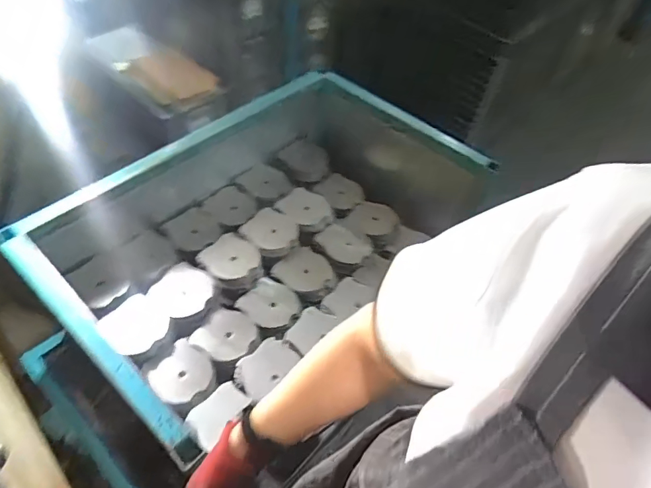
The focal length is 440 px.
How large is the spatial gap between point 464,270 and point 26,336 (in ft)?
4.438

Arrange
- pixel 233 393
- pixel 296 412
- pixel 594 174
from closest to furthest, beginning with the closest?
pixel 594 174 < pixel 296 412 < pixel 233 393

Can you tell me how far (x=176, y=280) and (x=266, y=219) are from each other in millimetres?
310

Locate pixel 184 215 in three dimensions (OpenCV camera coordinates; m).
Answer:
(-0.406, -0.081, 1.273)

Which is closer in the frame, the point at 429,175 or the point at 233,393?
the point at 233,393

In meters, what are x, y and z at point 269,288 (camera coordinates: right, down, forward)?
(-0.150, 0.119, 1.180)

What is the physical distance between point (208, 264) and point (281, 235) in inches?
8.89

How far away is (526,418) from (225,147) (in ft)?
4.099

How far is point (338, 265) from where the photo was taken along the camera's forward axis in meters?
1.273

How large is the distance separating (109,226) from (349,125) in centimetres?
78.0

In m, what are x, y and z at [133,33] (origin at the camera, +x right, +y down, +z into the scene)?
(-1.071, -1.174, 2.458)

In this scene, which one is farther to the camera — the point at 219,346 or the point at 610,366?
the point at 219,346

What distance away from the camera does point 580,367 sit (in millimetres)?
192

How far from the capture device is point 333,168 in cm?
158.3

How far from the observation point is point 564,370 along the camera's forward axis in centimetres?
19.6

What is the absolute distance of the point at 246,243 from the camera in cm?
122.9

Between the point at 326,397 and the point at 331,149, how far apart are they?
1.189 m

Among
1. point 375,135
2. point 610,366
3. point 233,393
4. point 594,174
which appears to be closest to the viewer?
point 610,366

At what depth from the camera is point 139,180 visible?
46.37 inches

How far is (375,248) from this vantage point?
53.12 inches

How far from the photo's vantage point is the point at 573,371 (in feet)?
0.636

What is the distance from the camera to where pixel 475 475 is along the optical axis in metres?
0.212

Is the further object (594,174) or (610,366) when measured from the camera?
(594,174)
